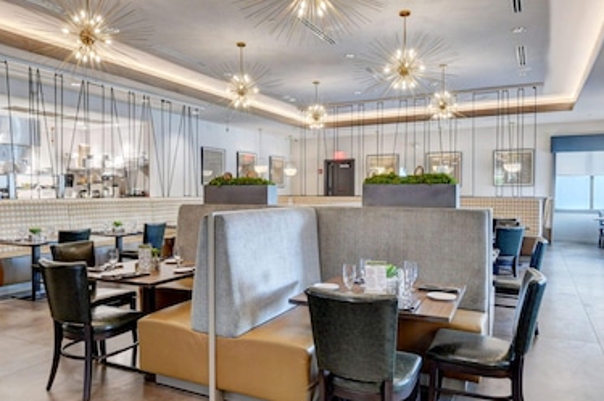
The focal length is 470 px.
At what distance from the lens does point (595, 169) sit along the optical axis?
44.9 ft

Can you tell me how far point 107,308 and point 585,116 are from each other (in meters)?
12.6

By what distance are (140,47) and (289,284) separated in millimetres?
5318

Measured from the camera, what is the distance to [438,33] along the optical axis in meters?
6.91

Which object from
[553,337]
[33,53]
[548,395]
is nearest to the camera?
[548,395]

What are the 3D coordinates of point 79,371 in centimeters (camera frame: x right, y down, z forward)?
(-184, 141, 385)

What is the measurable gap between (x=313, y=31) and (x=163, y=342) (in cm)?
498

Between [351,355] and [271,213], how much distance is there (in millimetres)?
1622

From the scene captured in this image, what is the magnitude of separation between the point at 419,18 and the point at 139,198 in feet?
20.7

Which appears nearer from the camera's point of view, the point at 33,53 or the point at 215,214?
the point at 215,214

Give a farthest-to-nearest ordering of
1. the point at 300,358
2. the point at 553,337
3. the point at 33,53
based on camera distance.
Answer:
1. the point at 33,53
2. the point at 553,337
3. the point at 300,358

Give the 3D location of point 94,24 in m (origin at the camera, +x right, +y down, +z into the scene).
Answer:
(-2.38, -2.00, 5.34)

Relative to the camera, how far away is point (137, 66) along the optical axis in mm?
8377

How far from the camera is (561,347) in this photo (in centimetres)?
462

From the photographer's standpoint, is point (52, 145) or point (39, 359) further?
point (52, 145)

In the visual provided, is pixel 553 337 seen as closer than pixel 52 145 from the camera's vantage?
Yes

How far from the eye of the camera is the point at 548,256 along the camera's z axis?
428 inches

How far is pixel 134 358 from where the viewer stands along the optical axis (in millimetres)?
3994

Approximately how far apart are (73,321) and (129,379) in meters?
0.69

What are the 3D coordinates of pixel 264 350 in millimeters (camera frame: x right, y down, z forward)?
(-247, 978, 3088)

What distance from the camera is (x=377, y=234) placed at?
4.37 meters

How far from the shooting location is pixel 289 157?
16.7 metres

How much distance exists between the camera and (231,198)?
5.59 meters
